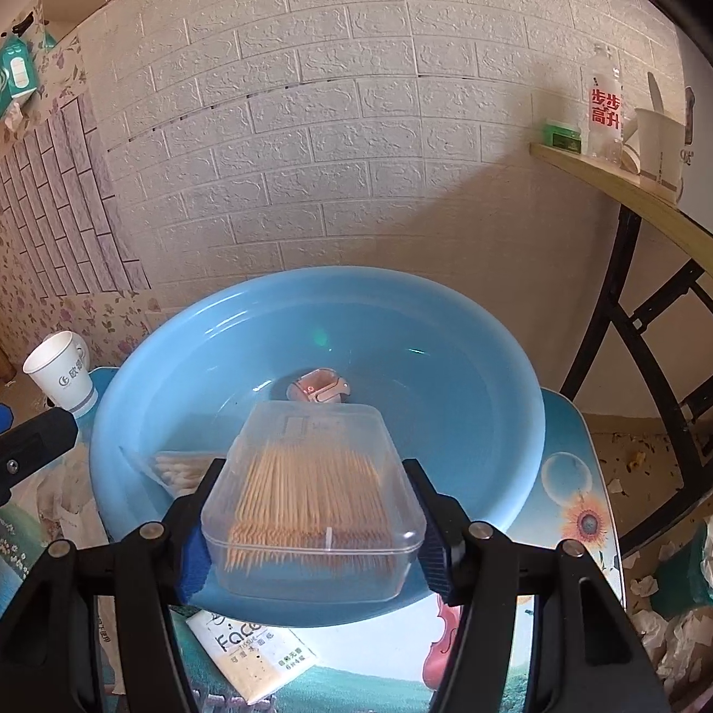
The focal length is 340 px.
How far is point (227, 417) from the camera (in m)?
0.264
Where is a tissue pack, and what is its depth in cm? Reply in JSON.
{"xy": [254, 653], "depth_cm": 12.6}
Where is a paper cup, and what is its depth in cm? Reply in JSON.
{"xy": [64, 373], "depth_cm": 28.2}
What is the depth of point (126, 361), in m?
0.205
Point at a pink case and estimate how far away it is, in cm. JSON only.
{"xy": [318, 385], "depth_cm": 26.3}
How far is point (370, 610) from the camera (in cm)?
9.1
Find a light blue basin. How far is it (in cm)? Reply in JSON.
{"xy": [506, 384], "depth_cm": 16.1}
